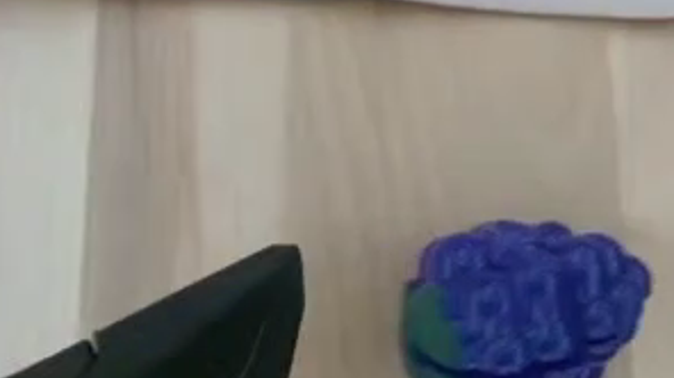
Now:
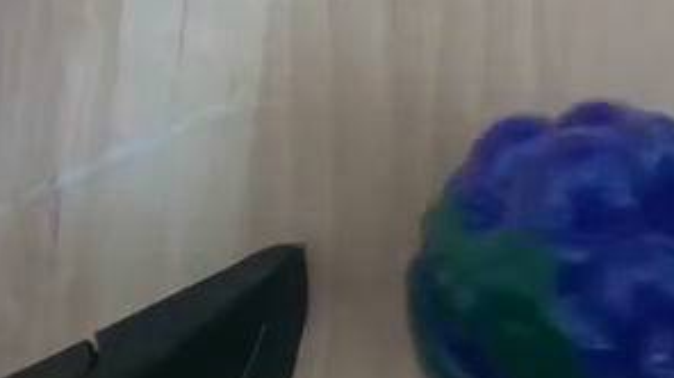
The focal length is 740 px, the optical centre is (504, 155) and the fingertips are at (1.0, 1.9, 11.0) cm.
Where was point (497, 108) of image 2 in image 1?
[427, 236]
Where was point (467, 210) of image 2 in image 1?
[412, 294]
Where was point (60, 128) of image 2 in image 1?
[174, 286]
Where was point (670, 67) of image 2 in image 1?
[529, 194]
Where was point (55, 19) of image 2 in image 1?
[165, 225]
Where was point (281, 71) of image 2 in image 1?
[295, 235]
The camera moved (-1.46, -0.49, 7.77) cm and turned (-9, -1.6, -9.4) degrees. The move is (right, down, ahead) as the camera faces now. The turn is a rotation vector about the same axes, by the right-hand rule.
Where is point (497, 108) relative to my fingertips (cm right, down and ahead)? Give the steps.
Same point in image 1: (427, 236)
Lens distortion: small
Without the rotation = (427, 236) rotated by (9, 1.6, 9.4) degrees = (445, 108)
Parallax in x = 445 - 497 = -52 px
Pixels from centre = 445 - 504 = -59 px
Depth = (focal length · move right - pixels from centre · move ahead) / parallax = (740 · (-1.46) - (-59) · 7.77) / (-52) = (-1080.4 - (-458.43)) / (-52) = -621.97 / (-52) = 12.0 cm
Right of the camera = (x - centre x) · depth / focal length = (497 - 504) · 12.0 / 740 = -0.1 cm
Down from the camera = (y - centre y) · depth / focal length = (108 - 155) · 12.0 / 740 = -0.8 cm
Offset = (right, down, depth) - fingertips = (-0.1, -0.8, 12.0) - (1.0, 1.9, 11.0) = (-1.1, -2.7, 1.0) cm
Would closing now pinch that exact spot? no
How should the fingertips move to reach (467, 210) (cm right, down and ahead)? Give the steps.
Same point in image 1: (412, 294)
Lens distortion: small
Without the rotation = (412, 294) rotated by (9, 1.6, 9.4) degrees = (422, 162)
Parallax in y = 162 - 210 = -48 px
Pixels from centre = 162 - 155 = 7 px
Depth = (focal length · move down - pixels from centre · move ahead) / parallax = (740 · (-0.49) - 7 · 7.77) / (-48) = (-362.6 - 54.39) / (-48) = -416.99 / (-48) = 8.7 cm
Right of the camera = (x - centre x) · depth / focal length = (467 - 504) · 8.7 / 740 = -0.4 cm
Down from the camera = (y - centre y) · depth / focal length = (210 - 155) · 8.7 / 740 = 0.6 cm
Offset = (right, down, depth) - fingertips = (-0.4, 0.6, 8.7) - (1.0, 1.9, 11.0) = (-1.4, -1.3, -2.3) cm
Would closing now pinch that exact spot? no
